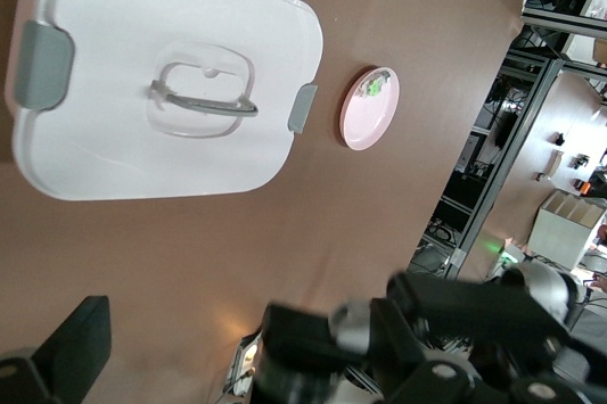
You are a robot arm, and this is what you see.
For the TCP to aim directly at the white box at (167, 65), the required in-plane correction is 3 inches left and 5 inches up.
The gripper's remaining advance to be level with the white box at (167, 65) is 10 inches.
